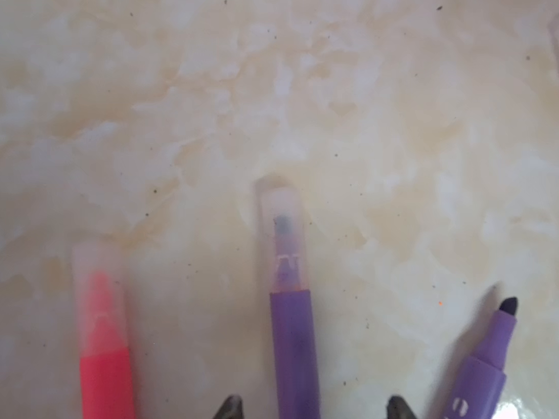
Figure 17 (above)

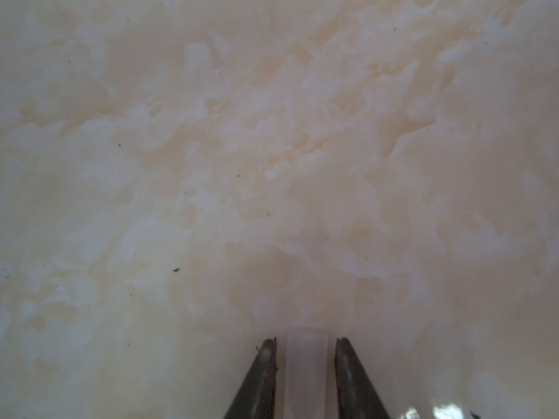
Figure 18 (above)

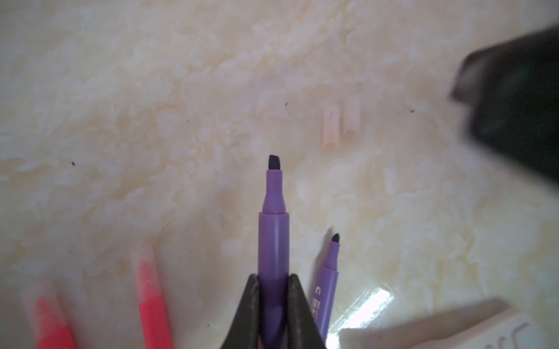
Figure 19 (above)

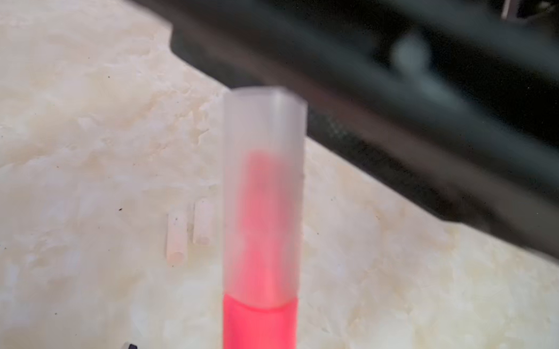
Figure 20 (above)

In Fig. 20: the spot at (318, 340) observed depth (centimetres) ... 27
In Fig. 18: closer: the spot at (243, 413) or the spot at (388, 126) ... spot at (243, 413)
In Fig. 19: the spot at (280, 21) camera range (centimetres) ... 22
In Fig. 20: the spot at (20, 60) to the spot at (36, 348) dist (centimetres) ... 26
